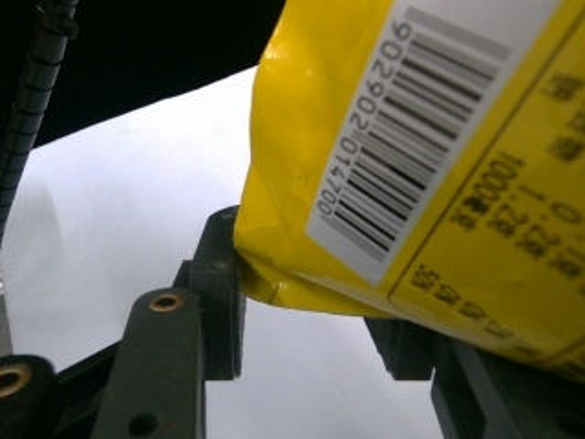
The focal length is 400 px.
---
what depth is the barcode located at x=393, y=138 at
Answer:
Maybe 54 millimetres.
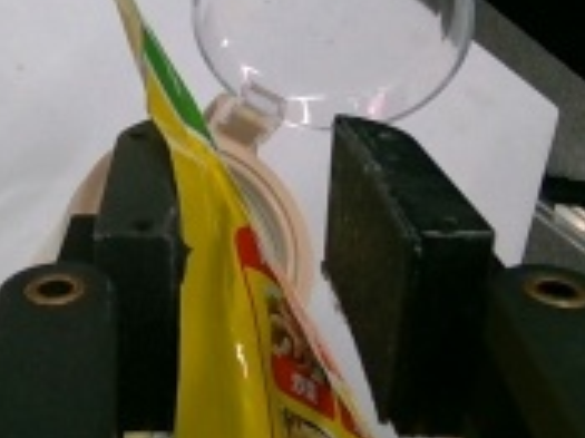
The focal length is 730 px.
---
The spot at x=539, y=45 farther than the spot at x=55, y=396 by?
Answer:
About 1300 millimetres further away.
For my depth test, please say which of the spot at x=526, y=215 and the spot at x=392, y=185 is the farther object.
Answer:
The spot at x=526, y=215 is more distant.
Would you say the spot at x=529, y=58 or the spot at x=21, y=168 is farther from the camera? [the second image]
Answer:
That's the spot at x=529, y=58.
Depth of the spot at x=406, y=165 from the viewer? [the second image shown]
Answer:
Roughly 97 millimetres from the viewpoint.
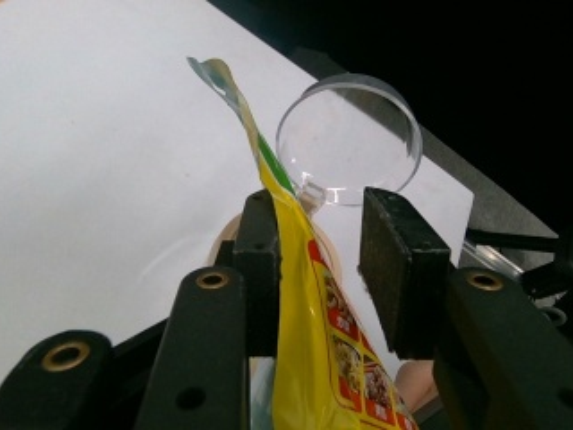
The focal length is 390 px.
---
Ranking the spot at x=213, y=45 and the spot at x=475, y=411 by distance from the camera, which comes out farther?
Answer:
The spot at x=213, y=45 is farther.
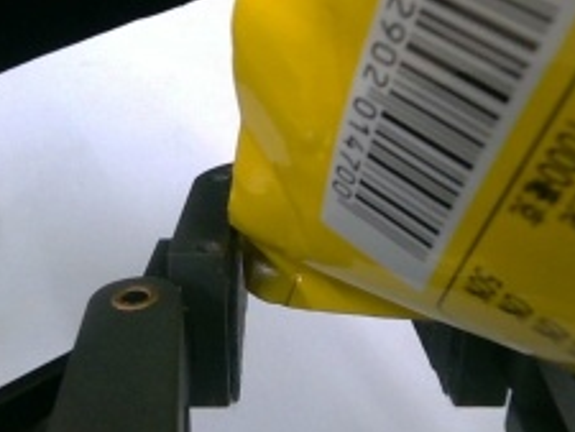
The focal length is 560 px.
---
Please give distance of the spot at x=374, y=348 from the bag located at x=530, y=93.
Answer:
Estimated: 184 millimetres.
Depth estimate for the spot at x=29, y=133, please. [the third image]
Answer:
Close to 302 millimetres.
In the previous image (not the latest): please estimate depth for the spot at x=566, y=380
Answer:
53 millimetres.
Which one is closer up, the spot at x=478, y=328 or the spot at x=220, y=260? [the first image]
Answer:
The closer one is the spot at x=478, y=328.
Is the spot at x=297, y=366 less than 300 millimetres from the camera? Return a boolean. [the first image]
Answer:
True
